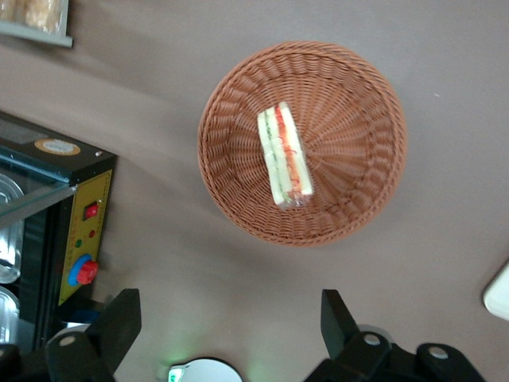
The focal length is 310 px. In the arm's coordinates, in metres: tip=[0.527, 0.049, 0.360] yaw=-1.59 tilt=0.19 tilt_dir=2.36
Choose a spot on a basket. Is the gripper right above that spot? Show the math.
Basket: pixel (343, 103)
Spot straight below the gripper: (271, 177)
Error right in the image ~ 0.097 m
Error up in the image ~ 0.089 m
Image right, in the arm's axes = (cos(yaw), sin(yaw)) = (cos(-1.59), sin(-1.59)) = (-0.019, -1.000)
Image up, in the arm's axes = (-sin(yaw), cos(yaw)) = (1.000, -0.019)
Move = error right * image right + error up * image up = 0.097 * (-0.019, -1.000) + 0.089 * (1.000, -0.019) = (0.087, -0.099) m
New position = tip + move = (0.527, 0.049) + (0.087, -0.099) = (0.614, -0.050) m
Distance to move = sqrt(0.087**2 + (-0.099)**2) = 0.132 m
Lined up (within 0.02 m)? 0.132 >= 0.02, so no
